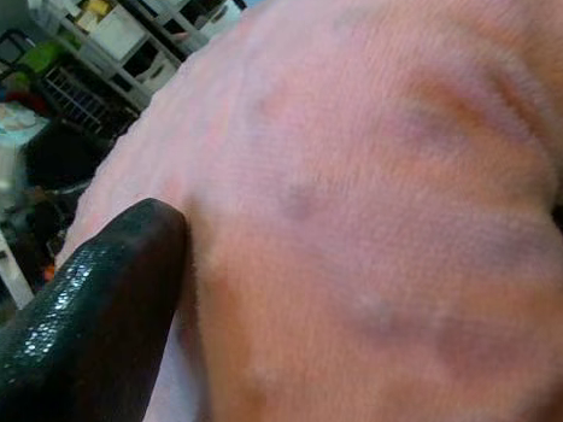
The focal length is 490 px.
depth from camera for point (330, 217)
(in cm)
6.6 cm

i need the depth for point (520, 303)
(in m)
0.059 m

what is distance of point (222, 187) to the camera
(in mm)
87 mm

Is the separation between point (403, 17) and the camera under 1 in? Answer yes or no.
no

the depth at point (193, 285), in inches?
3.5 in

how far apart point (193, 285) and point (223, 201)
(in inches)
0.6 in

